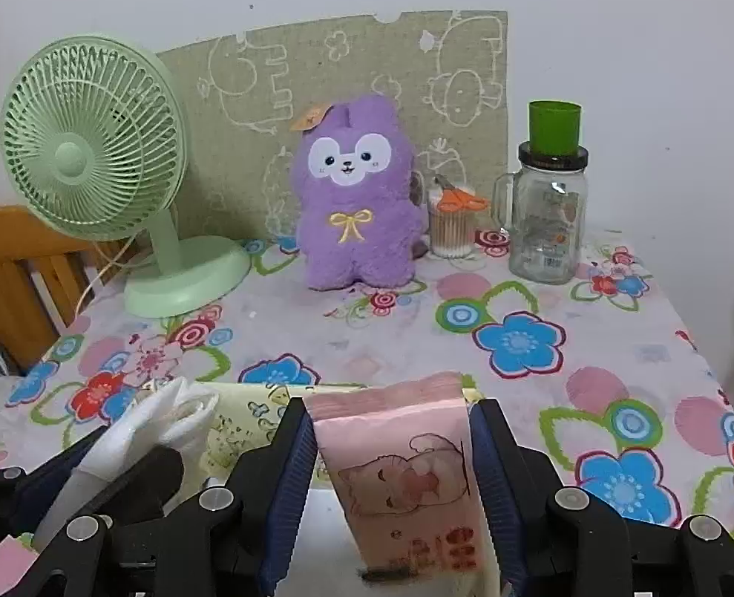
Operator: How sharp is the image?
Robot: It is a little soft and grainy, but the main objects are still clear.
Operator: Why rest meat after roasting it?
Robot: Resting helps the meat keep more of its juices when it is sliced.
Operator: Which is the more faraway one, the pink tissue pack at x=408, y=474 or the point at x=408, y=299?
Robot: the point at x=408, y=299
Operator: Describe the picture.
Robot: Black gripper jaws hold a pink packet with a cartoon animal on it over a table with a floral cloth, where a green fan, a purple plush toy, a container of thin sticks and a glass jar stand.
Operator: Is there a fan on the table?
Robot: Yes, a light green fan stands on the left side of the table.
